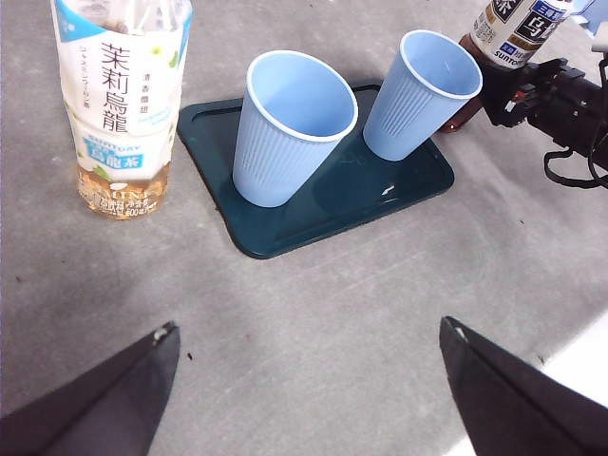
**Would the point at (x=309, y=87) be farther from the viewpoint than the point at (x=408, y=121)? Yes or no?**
No.

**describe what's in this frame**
Two light blue cups sit on a dark tray on a grey surface, with a labelled drink bottle on the left, another bottle and a black gripper-like device at the top right, and two blurry dark fingers at the bottom.

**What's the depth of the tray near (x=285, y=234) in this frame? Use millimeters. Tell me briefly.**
373 mm or so.

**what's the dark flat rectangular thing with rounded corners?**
a tray

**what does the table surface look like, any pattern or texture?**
It's a mottled grey with small light and dark specks.

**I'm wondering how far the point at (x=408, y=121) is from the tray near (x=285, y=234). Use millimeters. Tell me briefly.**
160 mm

